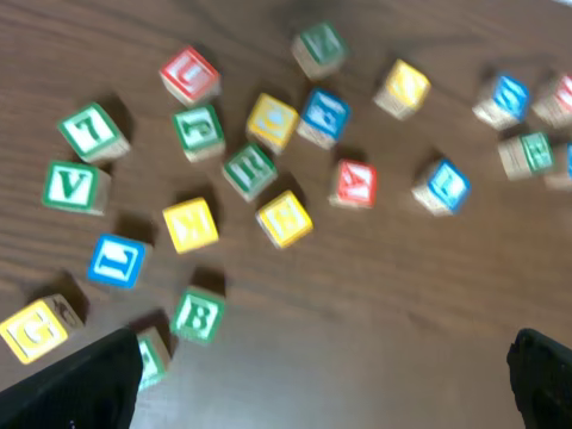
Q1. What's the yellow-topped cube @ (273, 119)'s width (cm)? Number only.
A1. 3.3

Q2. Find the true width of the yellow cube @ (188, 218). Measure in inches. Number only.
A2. 1.2

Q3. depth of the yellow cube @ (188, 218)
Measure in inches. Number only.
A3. 10.7

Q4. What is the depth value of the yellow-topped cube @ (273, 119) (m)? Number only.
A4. 0.291

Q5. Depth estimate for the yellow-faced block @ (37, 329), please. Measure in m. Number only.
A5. 0.244

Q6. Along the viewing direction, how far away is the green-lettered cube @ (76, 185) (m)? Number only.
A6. 0.256

